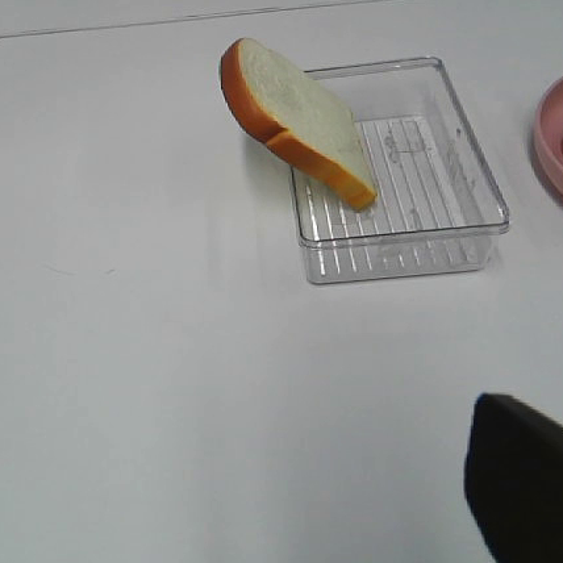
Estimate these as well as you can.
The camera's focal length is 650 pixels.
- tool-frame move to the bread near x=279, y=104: 44 millimeters to the right; 22 millimeters up; 352 millimeters forward
